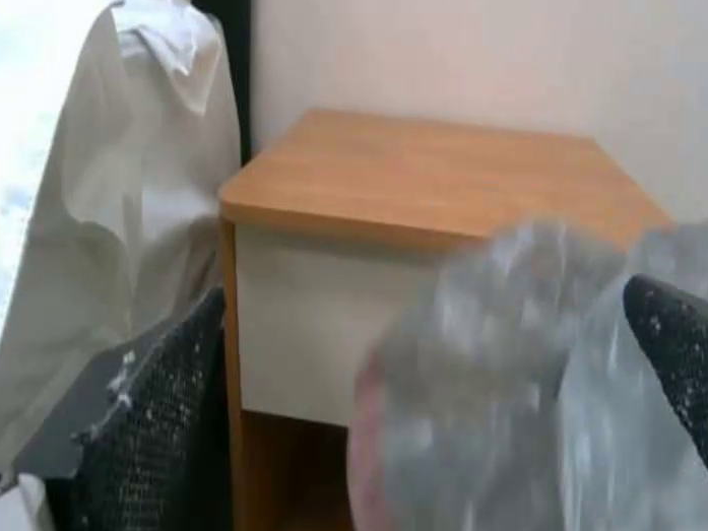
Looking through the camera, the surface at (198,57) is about 490mm away.
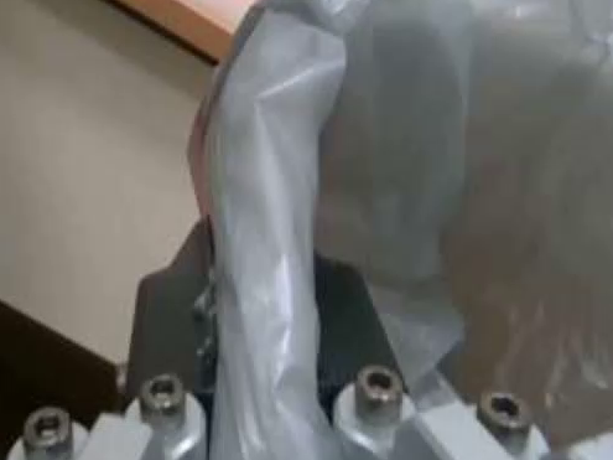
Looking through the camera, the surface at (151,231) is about 340mm away.
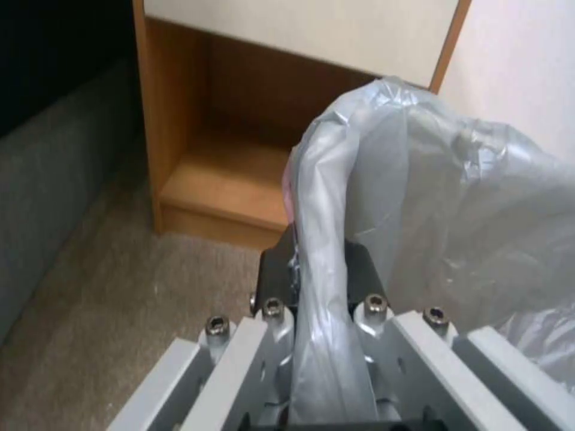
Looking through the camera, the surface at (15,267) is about 364mm away.
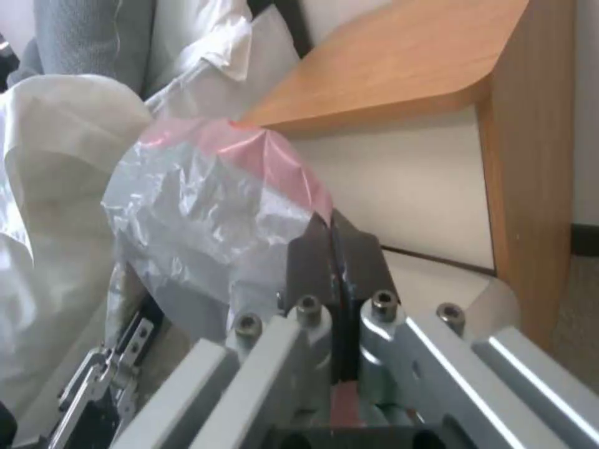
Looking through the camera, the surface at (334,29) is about 681mm away.
